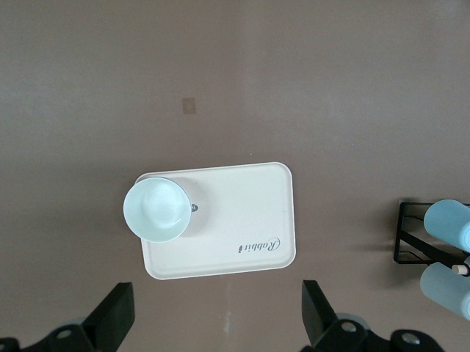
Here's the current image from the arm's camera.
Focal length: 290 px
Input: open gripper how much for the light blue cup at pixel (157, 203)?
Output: 120 millimeters
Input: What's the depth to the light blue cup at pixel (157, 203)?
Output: 547 millimeters
